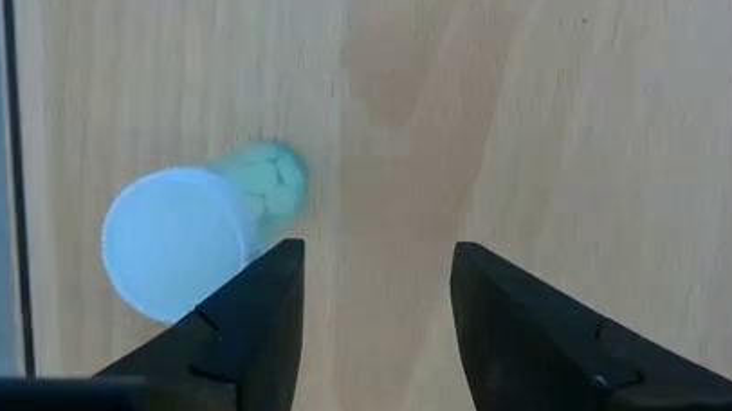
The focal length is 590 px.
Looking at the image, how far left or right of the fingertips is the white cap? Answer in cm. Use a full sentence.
To line the gripper up with the white cap, it needs to move 3.5 cm left.
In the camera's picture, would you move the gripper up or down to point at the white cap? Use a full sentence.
From the wrist cam's viewpoint, getting the tool on the white cap means going up.
